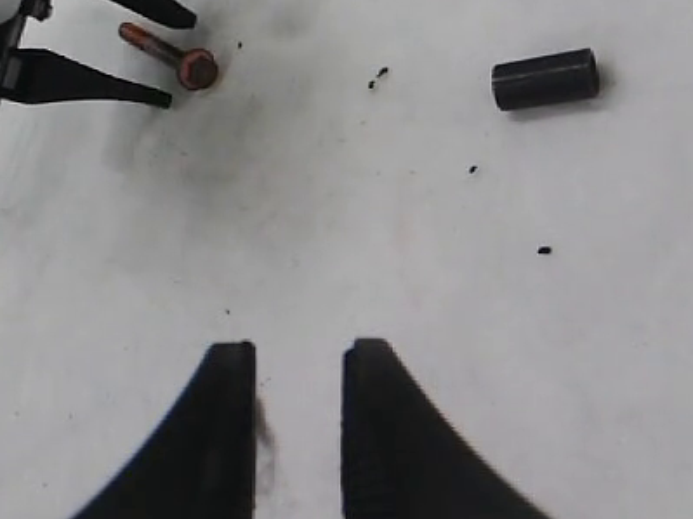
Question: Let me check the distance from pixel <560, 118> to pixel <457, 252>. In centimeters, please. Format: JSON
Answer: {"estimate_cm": 6.2}

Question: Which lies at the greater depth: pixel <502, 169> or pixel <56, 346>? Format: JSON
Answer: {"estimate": "pixel <56, 346>"}

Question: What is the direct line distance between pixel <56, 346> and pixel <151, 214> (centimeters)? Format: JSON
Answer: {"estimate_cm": 7.8}

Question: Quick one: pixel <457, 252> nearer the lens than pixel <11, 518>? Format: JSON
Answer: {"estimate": true}

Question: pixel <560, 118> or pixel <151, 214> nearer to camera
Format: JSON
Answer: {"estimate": "pixel <560, 118>"}

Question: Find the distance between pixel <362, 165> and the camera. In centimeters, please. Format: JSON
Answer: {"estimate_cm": 35.2}

